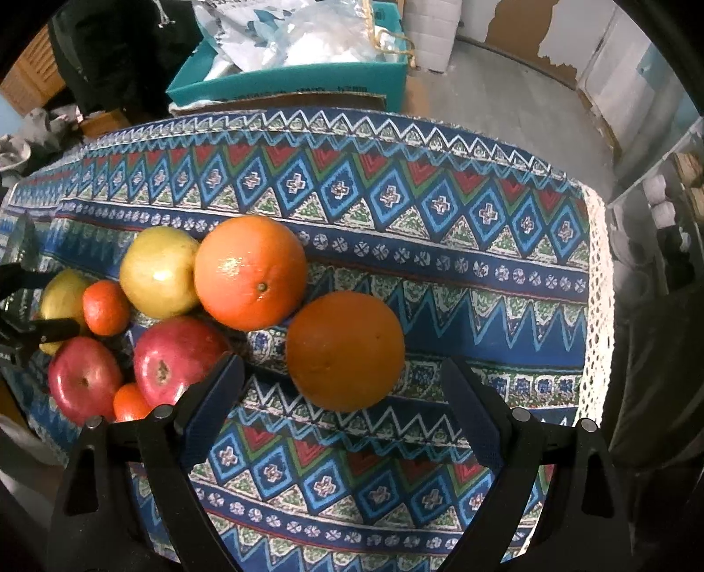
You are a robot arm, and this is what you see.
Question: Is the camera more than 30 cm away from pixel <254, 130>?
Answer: No

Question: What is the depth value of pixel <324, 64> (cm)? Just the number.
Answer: 24.8

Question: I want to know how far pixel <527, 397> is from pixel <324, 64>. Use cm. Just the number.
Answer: 38.5

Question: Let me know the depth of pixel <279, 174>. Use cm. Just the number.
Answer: 19.1

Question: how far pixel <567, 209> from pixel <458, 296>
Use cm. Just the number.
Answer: 12.2

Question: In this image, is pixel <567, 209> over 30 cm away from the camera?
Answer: No

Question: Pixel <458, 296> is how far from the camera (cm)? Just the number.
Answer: 16.7

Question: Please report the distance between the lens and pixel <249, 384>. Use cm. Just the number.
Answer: 16.6

